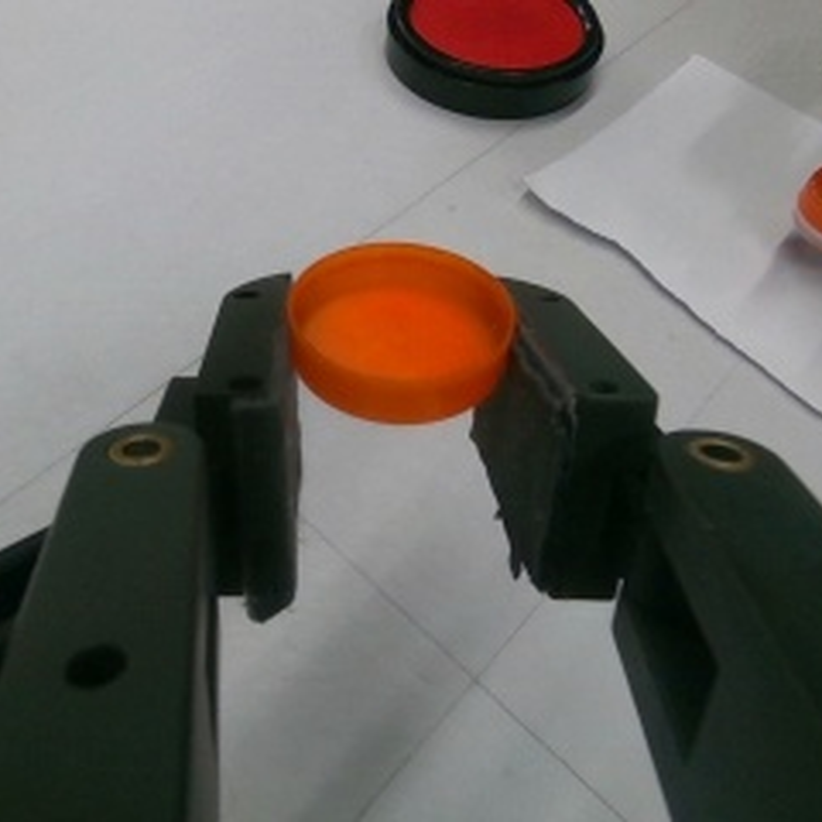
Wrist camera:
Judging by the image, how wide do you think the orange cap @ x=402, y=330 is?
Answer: Just about 0.029 meters.
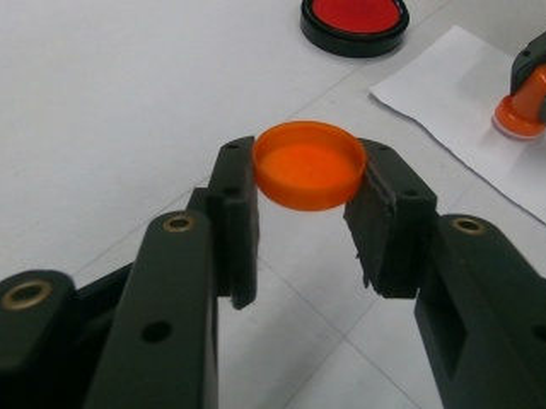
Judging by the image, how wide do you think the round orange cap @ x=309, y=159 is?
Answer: Just about 0.029 meters.
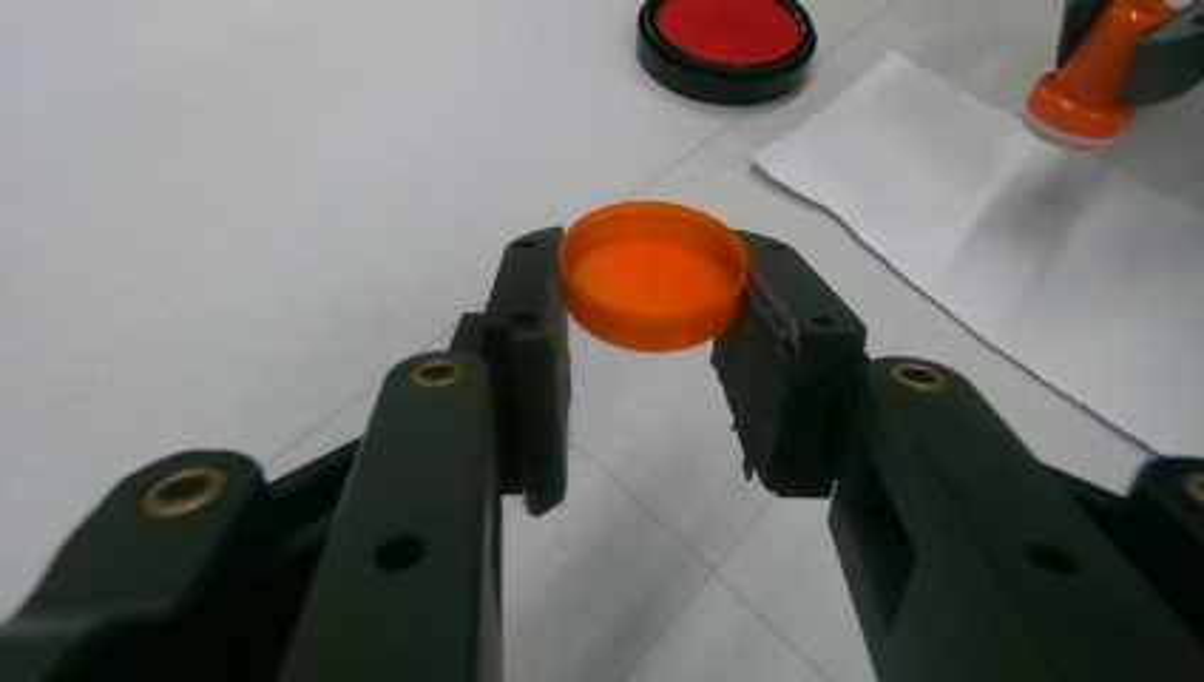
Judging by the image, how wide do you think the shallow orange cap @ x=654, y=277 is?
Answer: Just about 0.030 meters.
